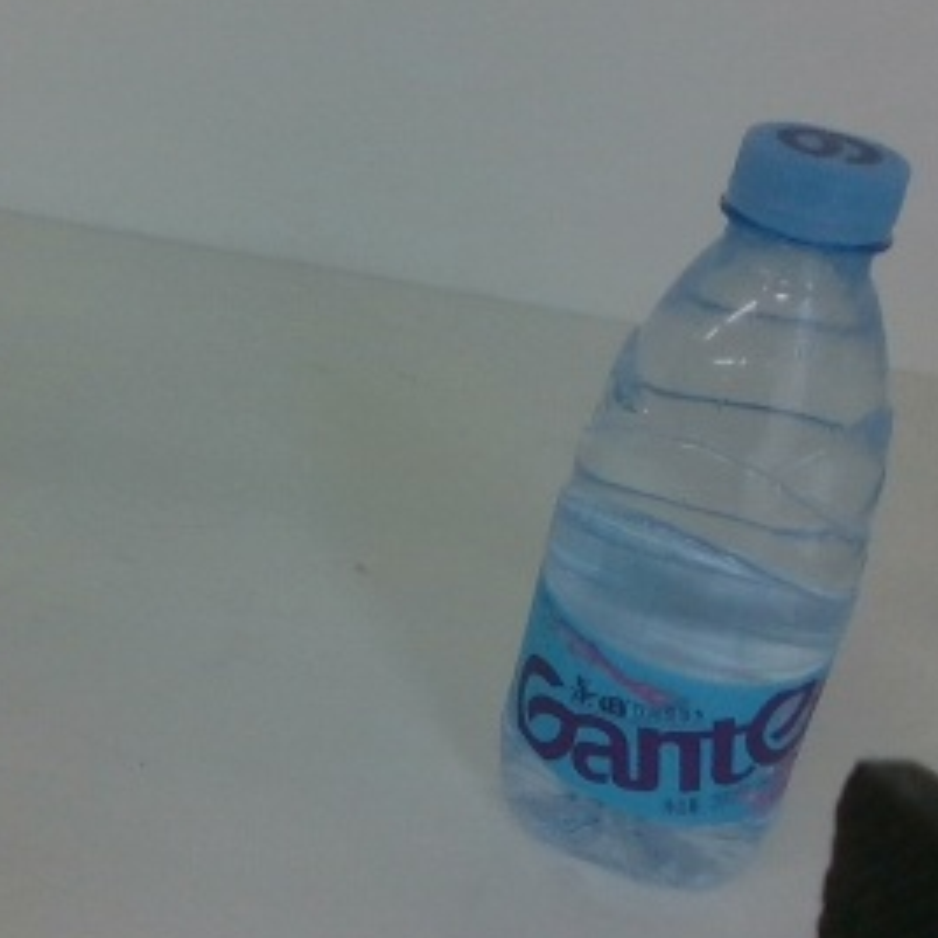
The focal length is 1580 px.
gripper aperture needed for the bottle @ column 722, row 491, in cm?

6 cm.

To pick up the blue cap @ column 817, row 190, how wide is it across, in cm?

3 cm.

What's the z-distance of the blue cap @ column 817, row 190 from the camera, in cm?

29 cm.

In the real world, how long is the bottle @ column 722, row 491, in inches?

6 in.

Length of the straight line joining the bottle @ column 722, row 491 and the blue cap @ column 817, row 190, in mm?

61 mm.

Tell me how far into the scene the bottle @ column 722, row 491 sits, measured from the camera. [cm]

31 cm.

